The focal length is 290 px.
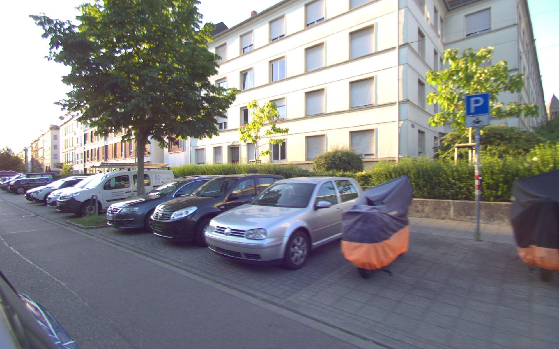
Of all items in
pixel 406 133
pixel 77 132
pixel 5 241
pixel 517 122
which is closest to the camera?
pixel 5 241

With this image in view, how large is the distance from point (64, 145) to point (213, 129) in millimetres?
84119

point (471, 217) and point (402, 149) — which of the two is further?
point (402, 149)

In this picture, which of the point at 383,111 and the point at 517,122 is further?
the point at 517,122

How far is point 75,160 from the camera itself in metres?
67.4

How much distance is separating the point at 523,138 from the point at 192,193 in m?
14.0

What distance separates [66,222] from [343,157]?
39.5ft

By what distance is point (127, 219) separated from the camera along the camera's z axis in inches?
295

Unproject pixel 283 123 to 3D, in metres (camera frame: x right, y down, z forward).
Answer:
(0.59, -3.61, 21.54)

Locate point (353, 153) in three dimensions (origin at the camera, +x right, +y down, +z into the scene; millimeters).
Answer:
(4162, -1011, 15350)

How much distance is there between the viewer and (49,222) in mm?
10657

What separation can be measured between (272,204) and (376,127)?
43.5 feet

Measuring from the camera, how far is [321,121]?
19.4 m

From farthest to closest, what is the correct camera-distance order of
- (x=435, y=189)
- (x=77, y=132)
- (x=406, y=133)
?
(x=77, y=132) → (x=406, y=133) → (x=435, y=189)

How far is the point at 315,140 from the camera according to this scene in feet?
65.4

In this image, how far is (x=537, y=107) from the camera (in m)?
9.59

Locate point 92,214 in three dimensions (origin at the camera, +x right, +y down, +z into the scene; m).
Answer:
(-7.02, 1.54, 11.17)

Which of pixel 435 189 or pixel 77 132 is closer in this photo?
pixel 435 189

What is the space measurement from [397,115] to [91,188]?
49.9ft

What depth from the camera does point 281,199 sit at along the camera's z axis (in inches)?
261

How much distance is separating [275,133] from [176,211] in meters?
13.7

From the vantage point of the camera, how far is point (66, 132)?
7369 cm

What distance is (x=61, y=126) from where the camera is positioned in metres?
77.5
